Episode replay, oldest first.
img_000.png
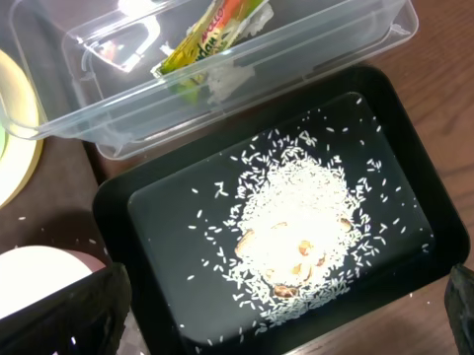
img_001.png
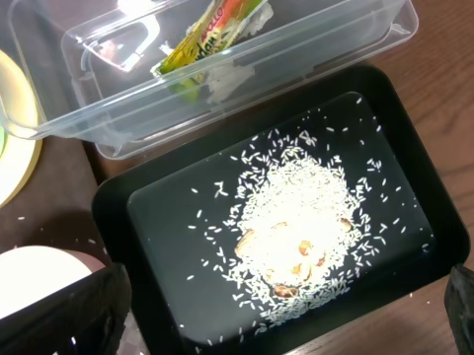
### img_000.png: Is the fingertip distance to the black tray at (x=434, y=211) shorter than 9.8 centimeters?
No.

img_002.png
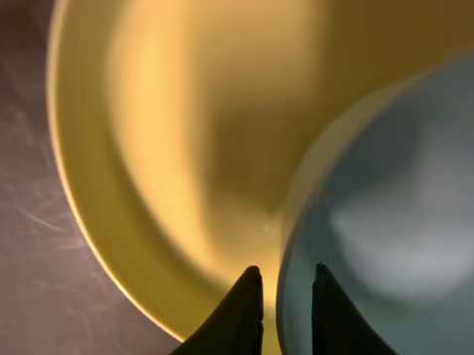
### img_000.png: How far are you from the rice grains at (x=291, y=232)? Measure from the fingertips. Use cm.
19.8

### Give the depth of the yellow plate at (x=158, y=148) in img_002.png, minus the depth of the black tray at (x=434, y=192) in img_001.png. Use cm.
-16.4

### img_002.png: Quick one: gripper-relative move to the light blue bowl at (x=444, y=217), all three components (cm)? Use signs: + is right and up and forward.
6.6, 0.1, 4.1

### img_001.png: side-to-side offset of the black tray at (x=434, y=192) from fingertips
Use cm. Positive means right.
12.7

